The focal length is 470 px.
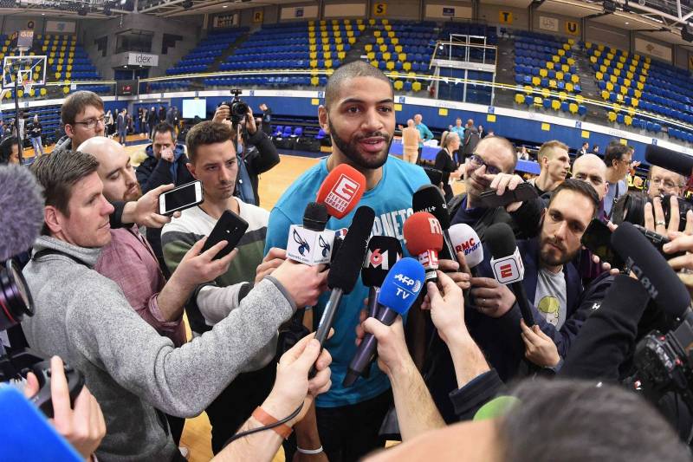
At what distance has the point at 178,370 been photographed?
103cm

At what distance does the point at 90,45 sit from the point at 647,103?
79.1 ft

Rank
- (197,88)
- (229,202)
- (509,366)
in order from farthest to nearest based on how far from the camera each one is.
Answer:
(197,88) > (229,202) > (509,366)

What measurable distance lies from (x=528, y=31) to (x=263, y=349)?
17.9 m

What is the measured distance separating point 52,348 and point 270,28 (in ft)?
69.1

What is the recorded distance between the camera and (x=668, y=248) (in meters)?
1.13

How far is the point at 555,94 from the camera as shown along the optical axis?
12.7 m

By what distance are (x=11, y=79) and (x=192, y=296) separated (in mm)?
15068

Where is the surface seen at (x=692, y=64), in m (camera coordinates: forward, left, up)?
(16.78, -12.40, 5.96)

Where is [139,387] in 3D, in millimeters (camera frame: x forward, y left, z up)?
(1066, 470, -357)

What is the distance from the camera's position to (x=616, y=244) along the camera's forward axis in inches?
40.6

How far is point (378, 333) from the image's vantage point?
1067 mm

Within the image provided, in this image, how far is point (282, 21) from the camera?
20031 millimetres

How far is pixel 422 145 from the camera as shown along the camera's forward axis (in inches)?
351

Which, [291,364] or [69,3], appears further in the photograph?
[69,3]

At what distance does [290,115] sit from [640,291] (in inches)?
578

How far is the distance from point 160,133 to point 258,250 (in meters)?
2.05

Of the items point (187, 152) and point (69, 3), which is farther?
point (69, 3)

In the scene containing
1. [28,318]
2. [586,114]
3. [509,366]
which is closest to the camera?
[28,318]

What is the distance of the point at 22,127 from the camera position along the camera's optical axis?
665 centimetres

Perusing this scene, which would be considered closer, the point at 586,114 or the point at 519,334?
the point at 519,334

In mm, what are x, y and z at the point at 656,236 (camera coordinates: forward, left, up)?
(1188, -786, -13)

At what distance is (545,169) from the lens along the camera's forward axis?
136 inches
